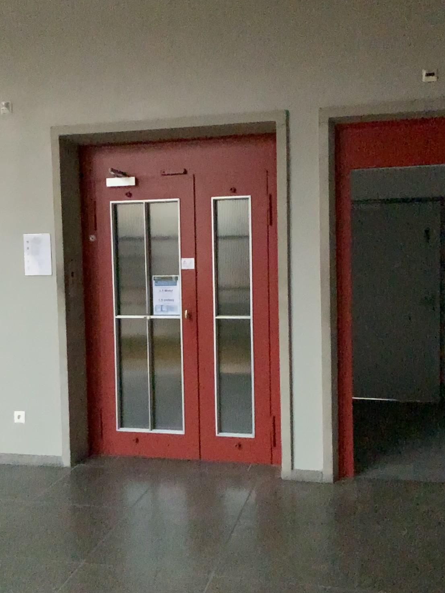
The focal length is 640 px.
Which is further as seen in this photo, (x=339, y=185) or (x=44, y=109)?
(x=44, y=109)

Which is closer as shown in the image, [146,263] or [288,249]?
[288,249]

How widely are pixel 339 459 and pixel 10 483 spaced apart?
2.20 metres

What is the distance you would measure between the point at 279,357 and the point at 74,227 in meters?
1.82

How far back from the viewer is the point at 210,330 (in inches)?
185

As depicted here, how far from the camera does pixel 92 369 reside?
4917mm

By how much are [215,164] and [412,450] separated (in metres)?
2.56

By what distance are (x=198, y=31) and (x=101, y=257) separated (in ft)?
5.79

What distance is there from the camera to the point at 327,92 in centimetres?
412

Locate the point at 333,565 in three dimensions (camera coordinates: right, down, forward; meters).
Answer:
(0.54, 1.30, 3.13)

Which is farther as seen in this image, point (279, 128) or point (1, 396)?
point (1, 396)

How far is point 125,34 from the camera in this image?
442 centimetres

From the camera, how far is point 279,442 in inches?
180

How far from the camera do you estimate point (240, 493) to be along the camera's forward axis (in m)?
4.06

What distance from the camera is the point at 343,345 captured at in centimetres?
432

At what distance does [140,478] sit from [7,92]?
9.59ft

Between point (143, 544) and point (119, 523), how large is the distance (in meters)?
0.31

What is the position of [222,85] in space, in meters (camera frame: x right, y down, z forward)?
(0.00, -1.42, 4.29)

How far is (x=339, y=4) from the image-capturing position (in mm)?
4072

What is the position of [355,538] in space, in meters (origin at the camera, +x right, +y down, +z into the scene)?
(0.70, 1.28, 3.40)

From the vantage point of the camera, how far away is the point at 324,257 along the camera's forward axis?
13.8ft
